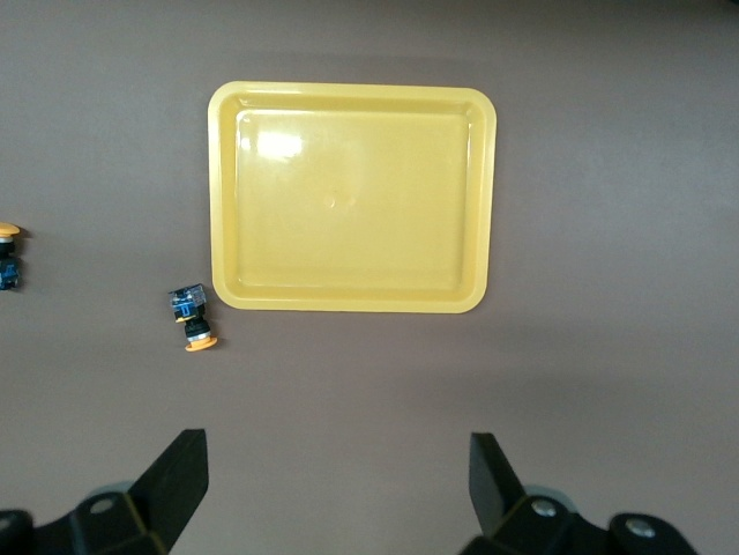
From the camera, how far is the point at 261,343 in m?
0.581

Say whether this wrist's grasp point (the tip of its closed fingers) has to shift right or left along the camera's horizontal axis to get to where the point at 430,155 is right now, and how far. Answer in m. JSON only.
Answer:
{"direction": "right", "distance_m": 0.082}

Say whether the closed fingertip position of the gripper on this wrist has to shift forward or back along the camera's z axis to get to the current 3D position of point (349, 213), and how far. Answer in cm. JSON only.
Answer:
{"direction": "forward", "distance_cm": 39.3}

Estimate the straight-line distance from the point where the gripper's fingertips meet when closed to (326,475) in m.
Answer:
0.495

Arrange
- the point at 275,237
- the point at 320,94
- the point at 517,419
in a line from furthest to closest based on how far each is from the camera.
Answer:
the point at 517,419, the point at 275,237, the point at 320,94

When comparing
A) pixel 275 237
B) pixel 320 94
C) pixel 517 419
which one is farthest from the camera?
pixel 517 419

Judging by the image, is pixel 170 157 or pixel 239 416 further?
pixel 239 416

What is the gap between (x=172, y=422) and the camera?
595 mm

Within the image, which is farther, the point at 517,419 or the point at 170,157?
the point at 517,419

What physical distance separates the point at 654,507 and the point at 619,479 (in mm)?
68

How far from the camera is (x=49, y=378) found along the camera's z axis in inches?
22.97

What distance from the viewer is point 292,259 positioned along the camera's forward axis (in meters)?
0.565

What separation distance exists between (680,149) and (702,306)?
0.676 feet

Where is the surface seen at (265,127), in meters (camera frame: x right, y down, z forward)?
(-0.130, -0.183, 0.539)

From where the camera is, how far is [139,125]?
0.538 metres

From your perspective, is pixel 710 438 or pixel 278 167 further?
pixel 710 438

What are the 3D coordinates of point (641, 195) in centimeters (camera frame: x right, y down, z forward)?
(33.9, -10.5, 55.8)

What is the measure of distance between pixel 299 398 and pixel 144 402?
0.206 metres

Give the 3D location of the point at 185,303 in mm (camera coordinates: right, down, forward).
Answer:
(-226, 29, 538)

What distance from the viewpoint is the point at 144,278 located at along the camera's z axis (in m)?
0.567

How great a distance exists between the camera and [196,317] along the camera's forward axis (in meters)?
0.548

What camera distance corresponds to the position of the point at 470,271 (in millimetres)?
558

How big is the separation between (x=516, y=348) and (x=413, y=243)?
0.194 m

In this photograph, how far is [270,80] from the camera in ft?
1.745

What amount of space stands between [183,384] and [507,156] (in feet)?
1.669

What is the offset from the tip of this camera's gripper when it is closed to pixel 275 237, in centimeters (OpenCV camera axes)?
(-11.1, -11.2, 39.6)

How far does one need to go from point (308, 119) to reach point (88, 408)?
47.7cm
